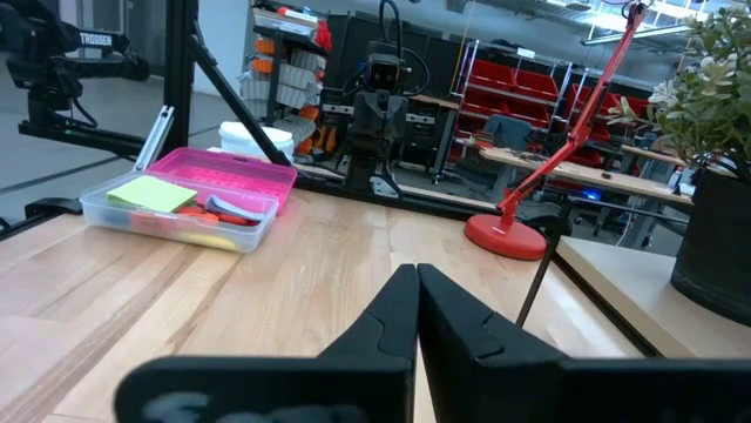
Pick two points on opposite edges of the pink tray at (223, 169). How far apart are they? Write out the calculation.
Actual span ≈ 21.5 cm
Opposite edges: (167, 155), (290, 190)
Apparent span = sqrt((290 - 167)^2 + (190 - 155)^2) = 128 px
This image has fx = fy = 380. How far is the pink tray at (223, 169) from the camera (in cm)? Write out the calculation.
Distance from the camera = focal length * actual span / apparent span = 380 * 21.5 / 128 = 63.8 cm
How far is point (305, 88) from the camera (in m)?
2.66
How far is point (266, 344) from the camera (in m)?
0.33
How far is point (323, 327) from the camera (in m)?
0.37
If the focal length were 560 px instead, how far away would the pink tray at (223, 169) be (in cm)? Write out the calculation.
Distance from the camera = focal length * actual span / apparent span = 560 * 21.5 / 128 = 94.1 cm
